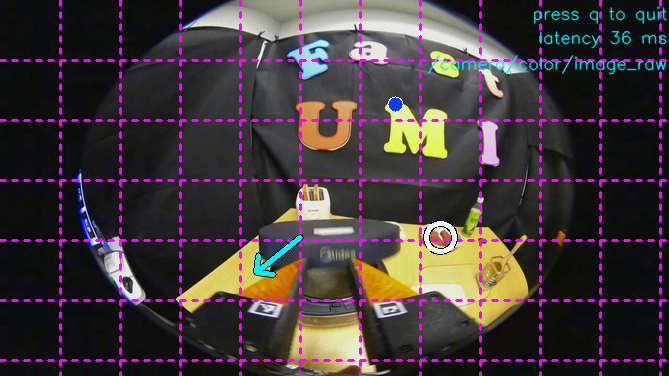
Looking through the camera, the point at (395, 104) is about 691 mm away.
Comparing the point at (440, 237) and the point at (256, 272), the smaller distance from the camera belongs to the point at (256, 272).
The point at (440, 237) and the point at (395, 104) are 744 mm apart.
